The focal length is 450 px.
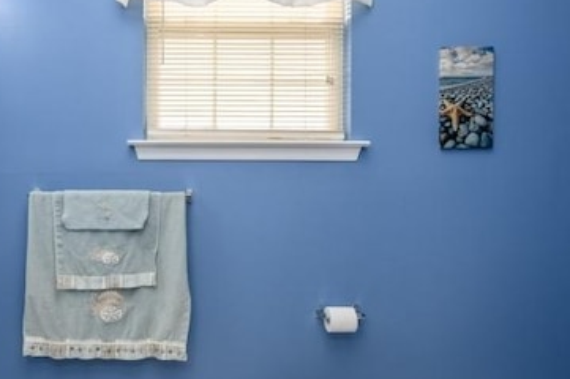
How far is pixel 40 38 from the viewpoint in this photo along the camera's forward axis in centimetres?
154

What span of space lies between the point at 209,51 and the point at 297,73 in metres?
0.35

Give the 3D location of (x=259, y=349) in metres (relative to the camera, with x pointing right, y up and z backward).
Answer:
(-0.10, -0.59, -1.70)

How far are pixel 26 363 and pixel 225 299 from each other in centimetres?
78

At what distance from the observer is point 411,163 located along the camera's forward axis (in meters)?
1.79

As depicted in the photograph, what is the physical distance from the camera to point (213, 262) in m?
1.67

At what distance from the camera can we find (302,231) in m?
1.72

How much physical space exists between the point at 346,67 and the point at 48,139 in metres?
1.14

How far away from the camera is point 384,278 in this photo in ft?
5.85

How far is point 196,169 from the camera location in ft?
5.40

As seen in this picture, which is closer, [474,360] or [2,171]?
[2,171]

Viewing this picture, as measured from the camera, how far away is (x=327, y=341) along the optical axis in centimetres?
174

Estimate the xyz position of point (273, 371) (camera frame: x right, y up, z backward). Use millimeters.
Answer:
(-51, -675, -1707)

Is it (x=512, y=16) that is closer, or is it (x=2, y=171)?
(x=2, y=171)

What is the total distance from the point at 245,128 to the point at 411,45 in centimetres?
68

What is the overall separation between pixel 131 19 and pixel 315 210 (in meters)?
0.98

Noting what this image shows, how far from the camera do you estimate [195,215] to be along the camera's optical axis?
165 centimetres

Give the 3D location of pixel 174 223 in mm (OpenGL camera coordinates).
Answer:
(-402, -122, -1593)

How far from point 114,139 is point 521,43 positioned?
5.09ft

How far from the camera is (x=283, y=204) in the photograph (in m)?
1.71

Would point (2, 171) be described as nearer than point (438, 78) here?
Yes
